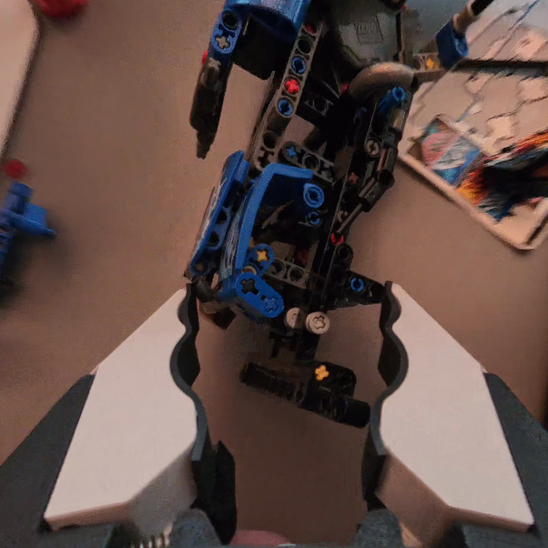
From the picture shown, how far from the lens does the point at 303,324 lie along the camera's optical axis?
4.95 inches

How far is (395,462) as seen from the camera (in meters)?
0.063

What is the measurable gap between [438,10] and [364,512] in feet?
0.956

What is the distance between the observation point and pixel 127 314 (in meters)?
0.198

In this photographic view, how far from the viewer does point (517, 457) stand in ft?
0.205

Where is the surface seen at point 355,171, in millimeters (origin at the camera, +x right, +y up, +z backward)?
(31, 37, -142)

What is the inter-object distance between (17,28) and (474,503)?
1.098ft

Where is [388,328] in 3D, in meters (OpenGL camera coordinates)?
(0.034, -0.017, -0.103)

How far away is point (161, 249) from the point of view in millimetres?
208

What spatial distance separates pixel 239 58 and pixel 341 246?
7.5cm

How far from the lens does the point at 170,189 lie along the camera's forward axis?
21.9 cm

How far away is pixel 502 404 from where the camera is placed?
0.075 metres

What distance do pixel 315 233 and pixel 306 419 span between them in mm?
97

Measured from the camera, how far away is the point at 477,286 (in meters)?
0.189

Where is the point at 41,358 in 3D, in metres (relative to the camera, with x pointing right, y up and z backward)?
(-0.123, -0.047, -0.194)

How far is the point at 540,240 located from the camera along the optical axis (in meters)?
0.194
